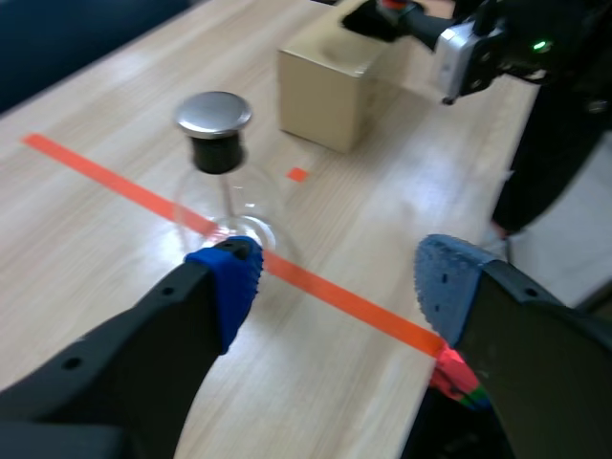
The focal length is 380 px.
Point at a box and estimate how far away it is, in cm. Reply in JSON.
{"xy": [340, 76], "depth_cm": 37.9}
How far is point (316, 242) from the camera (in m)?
0.37
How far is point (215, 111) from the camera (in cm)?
24.7
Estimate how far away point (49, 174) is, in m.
0.42
